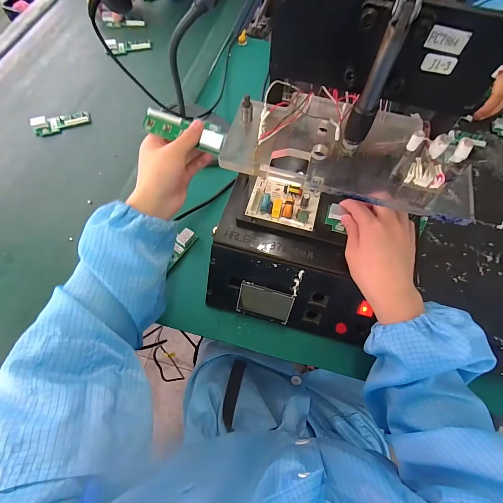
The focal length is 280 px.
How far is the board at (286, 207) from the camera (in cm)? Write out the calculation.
Edges: (250, 194), (317, 210)
Actual span: about 8.9 cm
Span in the image = sqrt((317 - 250)^2 + (210 - 194)^2) = 69 px
Depth = focal length * actual span / span in the image = 280 * 8.9 / 69 = 36.1 cm
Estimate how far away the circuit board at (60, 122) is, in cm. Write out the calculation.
Edges: (31, 127), (91, 121)
Actual span: about 11.4 cm
Span in the image = sqrt((91 - 31)^2 + (127 - 121)^2) = 60 px
Depth = focal length * actual span / span in the image = 280 * 11.4 / 60 = 53.2 cm
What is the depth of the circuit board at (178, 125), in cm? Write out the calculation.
Edges: (143, 119), (223, 142)
Actual span: about 10.3 cm
Span in the image = sqrt((223 - 143)^2 + (142 - 119)^2) = 83 px
Depth = focal length * actual span / span in the image = 280 * 10.3 / 83 = 34.7 cm
